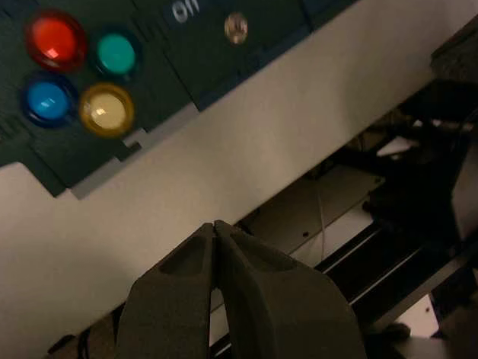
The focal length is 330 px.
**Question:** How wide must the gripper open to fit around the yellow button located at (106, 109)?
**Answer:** About 3.3 centimetres

